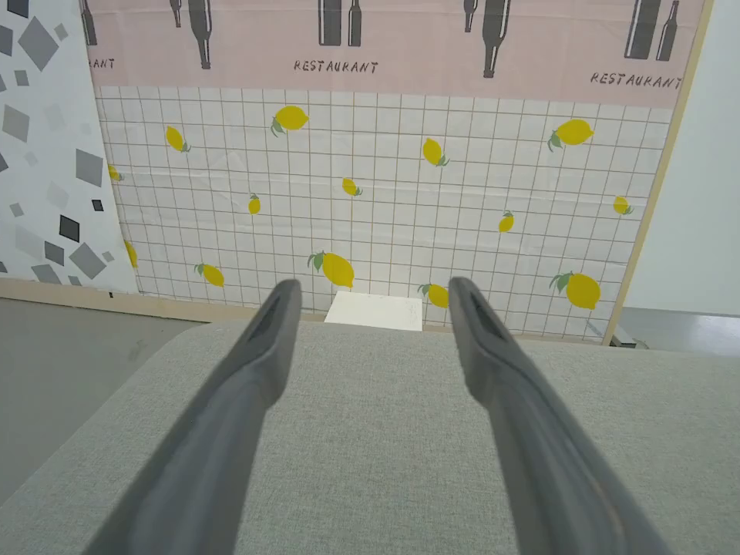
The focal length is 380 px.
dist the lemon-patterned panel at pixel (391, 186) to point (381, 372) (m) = 0.57
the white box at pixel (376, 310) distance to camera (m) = 0.91
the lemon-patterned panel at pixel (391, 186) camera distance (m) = 0.85
